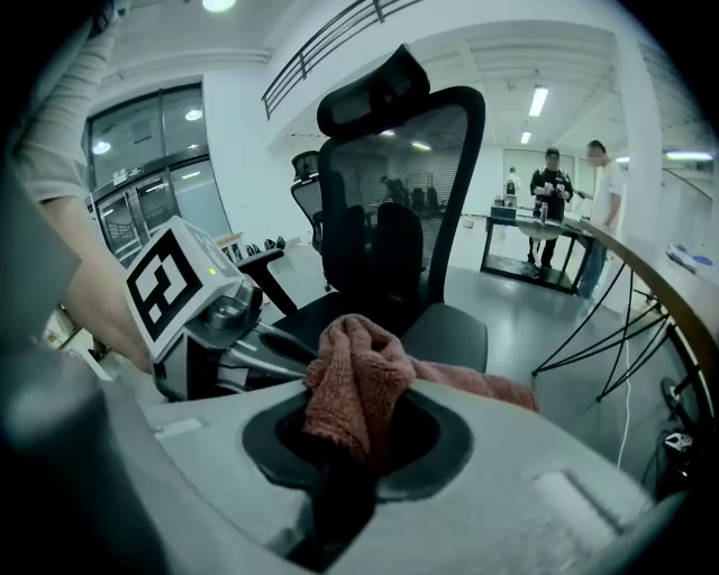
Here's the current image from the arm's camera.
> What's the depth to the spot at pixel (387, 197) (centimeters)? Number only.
37.2
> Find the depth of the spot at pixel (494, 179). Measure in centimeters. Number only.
408.3
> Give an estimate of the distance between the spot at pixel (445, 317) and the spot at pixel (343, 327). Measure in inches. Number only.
5.0
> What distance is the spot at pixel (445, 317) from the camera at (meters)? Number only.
0.178
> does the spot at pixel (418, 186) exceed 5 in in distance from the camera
yes
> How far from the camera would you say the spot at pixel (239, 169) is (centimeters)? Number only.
258.9
